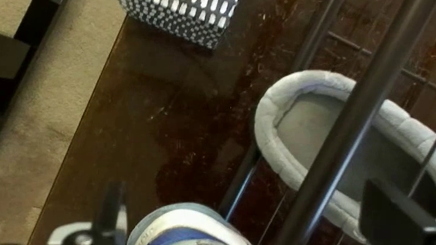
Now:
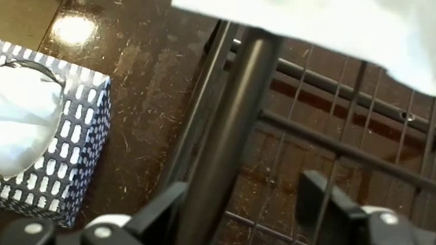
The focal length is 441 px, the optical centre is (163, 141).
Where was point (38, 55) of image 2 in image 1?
out of view
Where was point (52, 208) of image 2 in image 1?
[220, 24]
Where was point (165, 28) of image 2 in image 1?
out of view
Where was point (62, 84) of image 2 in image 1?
out of view
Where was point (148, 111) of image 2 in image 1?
out of view
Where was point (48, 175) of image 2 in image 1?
out of view
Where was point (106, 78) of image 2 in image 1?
out of view
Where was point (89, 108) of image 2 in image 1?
out of view
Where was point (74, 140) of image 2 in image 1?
out of view
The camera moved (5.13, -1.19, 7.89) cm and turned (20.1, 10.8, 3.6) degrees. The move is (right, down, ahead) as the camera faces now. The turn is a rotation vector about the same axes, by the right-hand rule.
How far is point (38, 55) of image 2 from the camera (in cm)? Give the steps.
In image 1: out of view, so can't triangulate
Estimated depth ≈ 33.5 cm
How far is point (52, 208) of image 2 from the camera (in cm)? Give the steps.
In image 1: (220, 24)
Lens distortion: small
Corrected for the turn = (220, 24) rotated by (-20.1, -10.8, -3.6) degrees = (133, 181)
Parallax in x = 133 - 52 = 81 px
Pixels from centre = 133 - 163 = -30 px
Depth = (focal length * move right - pixels from centre * move ahead) / parallax = (441 * 5.13 - (-30) * 7.89) / 81 = (2262.33 - (-236.7)) / 81 = 2499.03 / 81 = 30.9 cm
